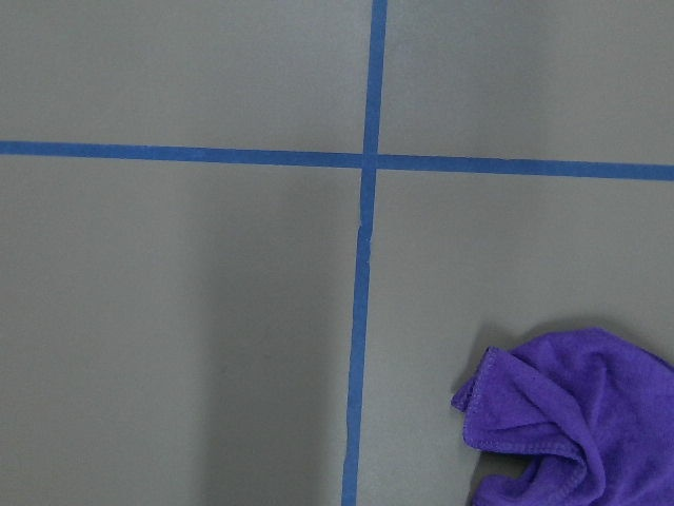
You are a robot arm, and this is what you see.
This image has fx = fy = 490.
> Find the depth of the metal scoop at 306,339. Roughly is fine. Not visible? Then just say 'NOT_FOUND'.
NOT_FOUND
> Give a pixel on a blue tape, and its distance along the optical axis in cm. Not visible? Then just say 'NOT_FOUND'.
363,317, 33 centimetres
